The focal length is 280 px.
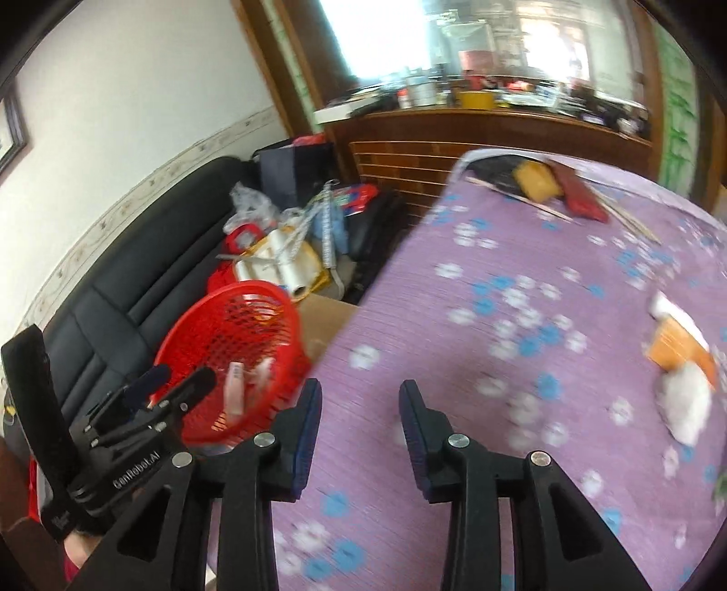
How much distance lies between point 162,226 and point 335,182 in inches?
29.46

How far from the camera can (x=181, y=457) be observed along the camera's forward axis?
0.064m

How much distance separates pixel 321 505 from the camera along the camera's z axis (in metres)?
0.174

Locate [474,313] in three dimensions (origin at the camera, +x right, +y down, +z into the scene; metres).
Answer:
(0.113, 0.000, 0.255)

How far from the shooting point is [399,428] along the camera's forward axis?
20.4 centimetres

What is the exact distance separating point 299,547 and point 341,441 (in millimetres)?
97

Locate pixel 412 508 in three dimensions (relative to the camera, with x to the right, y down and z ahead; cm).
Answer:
(3.8, 13.8, 16.0)

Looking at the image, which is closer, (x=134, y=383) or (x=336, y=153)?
(x=134, y=383)

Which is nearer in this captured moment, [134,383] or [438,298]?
[134,383]

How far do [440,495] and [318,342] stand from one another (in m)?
0.413

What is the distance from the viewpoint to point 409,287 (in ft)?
0.982

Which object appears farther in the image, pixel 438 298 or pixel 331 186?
pixel 331 186

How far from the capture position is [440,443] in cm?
7.6

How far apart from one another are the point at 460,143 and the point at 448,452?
34.62 inches

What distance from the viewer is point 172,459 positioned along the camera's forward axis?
0.203 feet

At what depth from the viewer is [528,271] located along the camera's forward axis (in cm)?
26.9

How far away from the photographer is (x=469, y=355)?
0.751 feet

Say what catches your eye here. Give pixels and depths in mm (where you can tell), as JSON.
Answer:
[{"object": "orange packet", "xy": [677, 350]}, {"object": "cardboard box", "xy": [322, 323], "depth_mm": 498}, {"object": "yellow sponge-like block", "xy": [536, 181], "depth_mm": 320}, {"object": "basket", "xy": [218, 328], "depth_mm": 350}, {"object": "purple floral tablecloth", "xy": [500, 409], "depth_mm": 189}]
